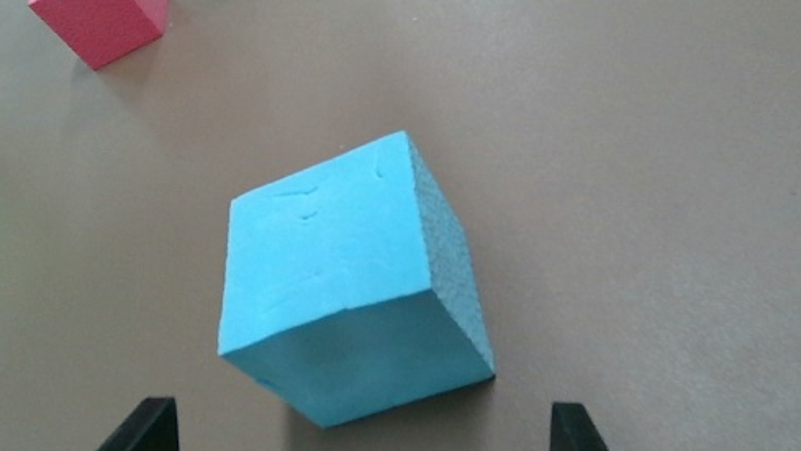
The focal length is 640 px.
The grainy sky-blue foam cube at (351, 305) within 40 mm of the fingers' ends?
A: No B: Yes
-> B
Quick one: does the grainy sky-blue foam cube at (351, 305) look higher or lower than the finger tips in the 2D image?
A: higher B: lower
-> A
